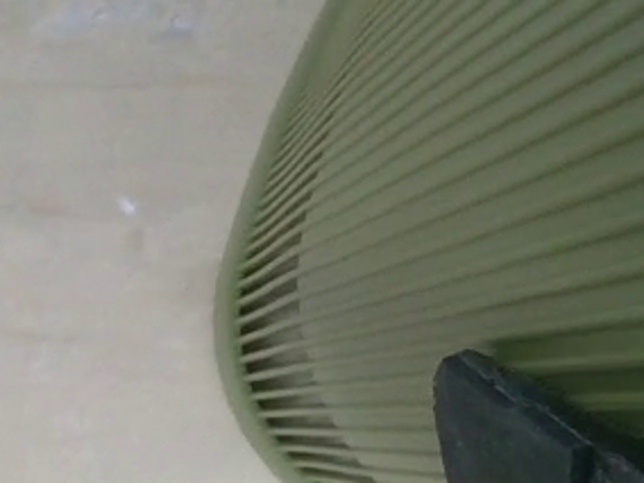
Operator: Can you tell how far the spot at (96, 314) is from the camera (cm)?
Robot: 33.7 centimetres
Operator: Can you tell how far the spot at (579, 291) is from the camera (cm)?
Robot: 12.6 centimetres
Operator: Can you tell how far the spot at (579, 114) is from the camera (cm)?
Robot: 12.6 centimetres
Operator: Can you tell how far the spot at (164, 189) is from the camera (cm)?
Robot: 34.9 centimetres
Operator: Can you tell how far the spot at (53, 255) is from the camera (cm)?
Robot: 33.7 centimetres
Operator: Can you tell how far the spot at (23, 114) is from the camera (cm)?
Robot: 34.2 centimetres
